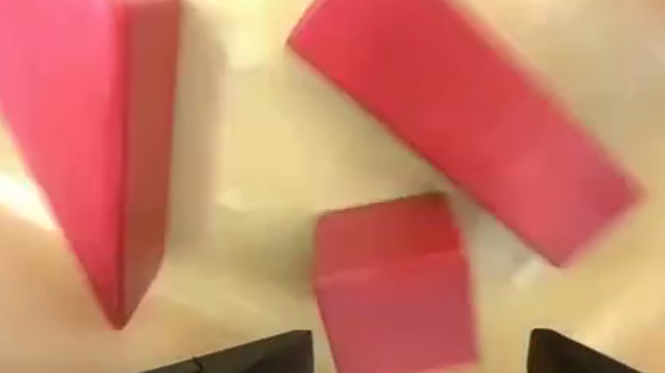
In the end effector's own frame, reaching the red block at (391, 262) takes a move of 0.7 cm left, 2.2 cm up and 0.2 cm back.
